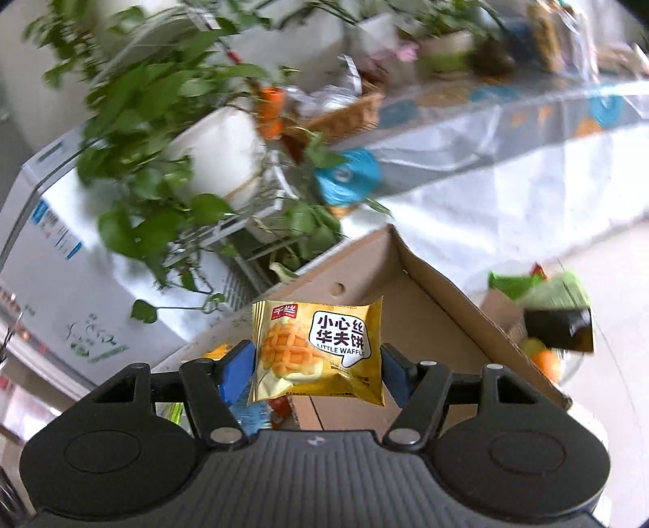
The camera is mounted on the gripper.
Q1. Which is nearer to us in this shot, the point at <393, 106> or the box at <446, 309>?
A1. the box at <446, 309>

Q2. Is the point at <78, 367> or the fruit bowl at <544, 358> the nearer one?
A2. the fruit bowl at <544, 358>

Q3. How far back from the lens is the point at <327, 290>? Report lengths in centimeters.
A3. 37.7 cm

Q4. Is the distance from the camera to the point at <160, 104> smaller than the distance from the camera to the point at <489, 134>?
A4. yes

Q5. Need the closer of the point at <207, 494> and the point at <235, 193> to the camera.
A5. the point at <207, 494>

